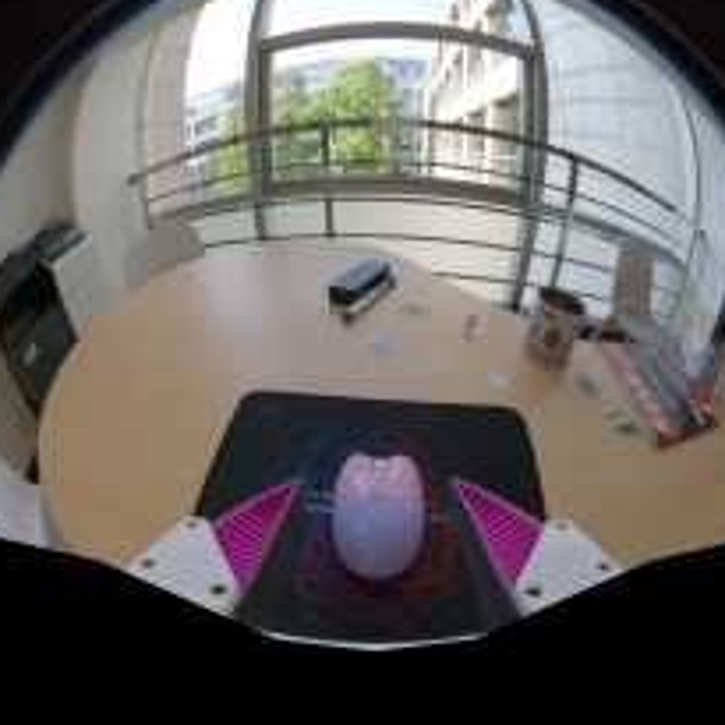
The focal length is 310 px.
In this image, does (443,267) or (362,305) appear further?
(443,267)

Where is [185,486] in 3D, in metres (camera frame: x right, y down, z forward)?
(-0.166, 0.113, 0.237)

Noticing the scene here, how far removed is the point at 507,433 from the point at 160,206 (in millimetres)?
2276

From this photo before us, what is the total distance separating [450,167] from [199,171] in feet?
4.78

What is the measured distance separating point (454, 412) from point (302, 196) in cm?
160.1

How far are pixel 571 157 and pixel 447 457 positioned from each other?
5.597ft

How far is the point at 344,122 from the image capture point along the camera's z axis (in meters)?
1.16

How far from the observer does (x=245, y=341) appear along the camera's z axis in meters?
0.41

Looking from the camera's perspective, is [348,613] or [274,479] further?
[274,479]

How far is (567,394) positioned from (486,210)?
1451mm

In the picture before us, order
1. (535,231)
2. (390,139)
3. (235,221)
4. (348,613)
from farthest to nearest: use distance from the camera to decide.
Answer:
1. (235,221)
2. (535,231)
3. (390,139)
4. (348,613)

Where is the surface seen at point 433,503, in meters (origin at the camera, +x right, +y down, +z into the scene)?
(0.056, 0.113, 0.226)

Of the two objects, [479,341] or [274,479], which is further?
[479,341]

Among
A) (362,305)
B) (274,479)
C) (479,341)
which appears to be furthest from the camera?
(362,305)

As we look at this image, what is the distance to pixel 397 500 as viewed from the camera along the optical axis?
0.19 metres

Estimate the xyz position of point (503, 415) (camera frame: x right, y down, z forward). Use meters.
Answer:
(0.146, 0.054, 0.293)

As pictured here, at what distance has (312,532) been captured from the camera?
0.687ft

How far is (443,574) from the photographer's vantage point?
17.9cm

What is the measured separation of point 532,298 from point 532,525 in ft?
6.18

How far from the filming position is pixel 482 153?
123.6 centimetres

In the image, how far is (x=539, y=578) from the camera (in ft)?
0.20

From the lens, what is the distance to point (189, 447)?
27.1 cm

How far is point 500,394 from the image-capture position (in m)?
0.32
